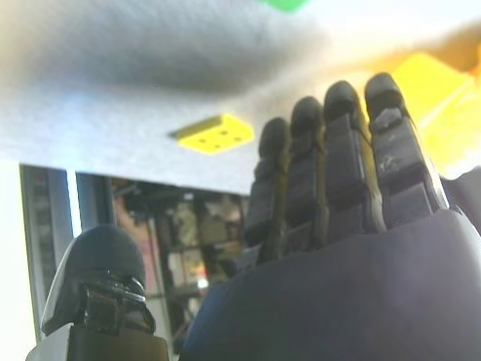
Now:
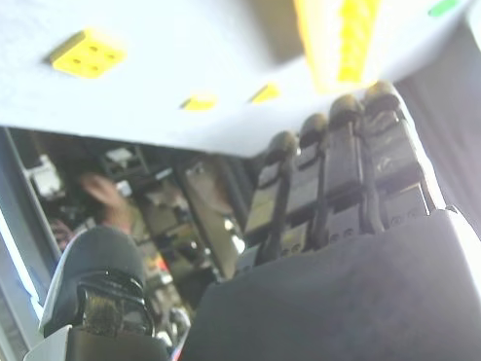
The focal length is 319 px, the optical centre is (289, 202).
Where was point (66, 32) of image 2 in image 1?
[202, 116]
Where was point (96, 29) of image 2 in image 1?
[233, 116]
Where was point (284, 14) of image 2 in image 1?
hidden
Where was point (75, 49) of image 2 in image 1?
[206, 132]
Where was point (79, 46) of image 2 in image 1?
[210, 129]
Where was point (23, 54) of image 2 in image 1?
[152, 130]
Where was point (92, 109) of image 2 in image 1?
[197, 169]
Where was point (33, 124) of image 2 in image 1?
[137, 176]
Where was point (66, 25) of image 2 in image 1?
[205, 111]
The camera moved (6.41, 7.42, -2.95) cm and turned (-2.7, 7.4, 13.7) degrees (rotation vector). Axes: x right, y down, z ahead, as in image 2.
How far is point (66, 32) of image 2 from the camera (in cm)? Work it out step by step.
In image 1: (202, 116)
Lens distortion: small
With the camera's turn undone = (202, 116) rotated by (2.7, -7.4, -13.7) degrees = (133, 125)
Shift in y = 125 - 32 = 93 px
Pixels from centre = 125 - 202 = -77 px
Depth = (focal length · move down - pixels from centre · move ahead) / shift = (319 · 7.42 - (-77) · (-2.95)) / 93 = (2366.98 - 227.15) / 93 = 2139.83 / 93 = 23.0 cm
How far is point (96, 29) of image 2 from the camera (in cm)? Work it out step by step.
In image 1: (233, 116)
Lens distortion: small
With the camera's turn undone = (233, 116) rotated by (2.7, -7.4, -13.7) degrees = (167, 118)
Shift in y = 118 - 29 = 89 px
Pixels from centre = 118 - 202 = -84 px
Depth = (focal length · move down - pixels from centre · move ahead) / shift = (319 · 7.42 - (-84) · (-2.95)) / 89 = (2366.98 - 247.8) / 89 = 2119.18 / 89 = 23.8 cm
